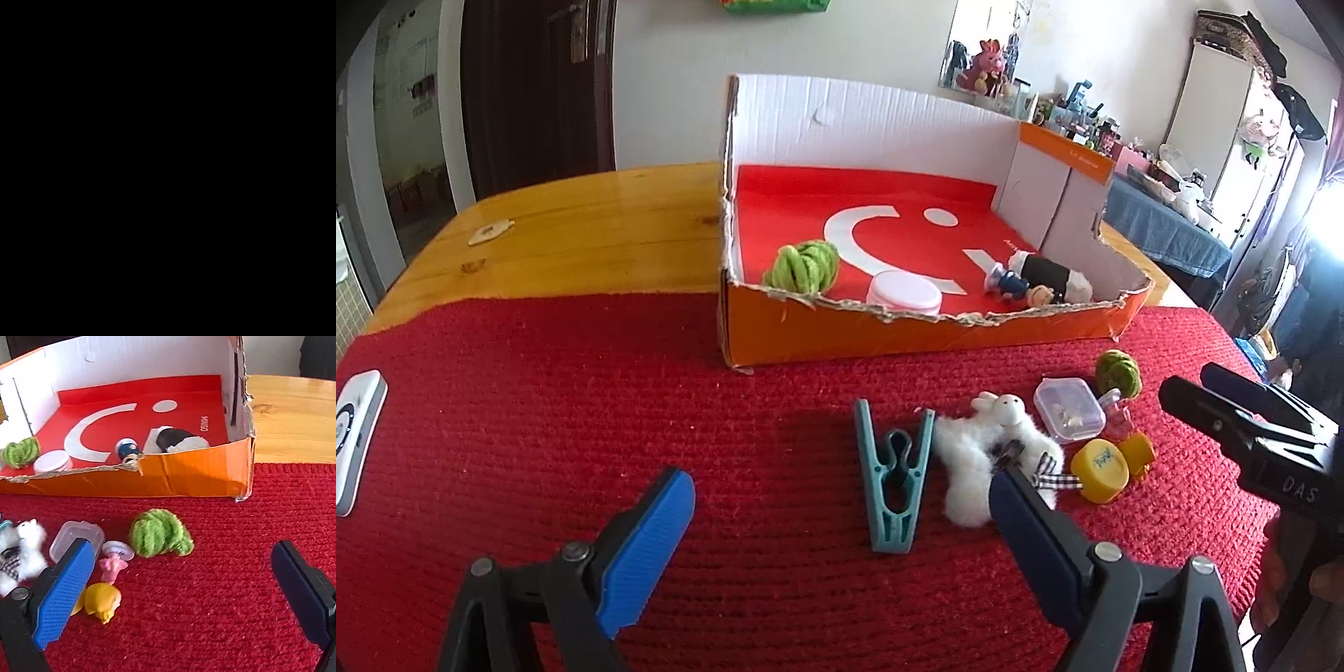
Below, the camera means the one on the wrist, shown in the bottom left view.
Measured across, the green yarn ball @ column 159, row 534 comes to 1.4 in.
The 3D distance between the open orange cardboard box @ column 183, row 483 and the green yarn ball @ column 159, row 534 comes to 1.8 in.
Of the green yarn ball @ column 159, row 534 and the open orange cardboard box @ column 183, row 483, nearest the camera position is the green yarn ball.
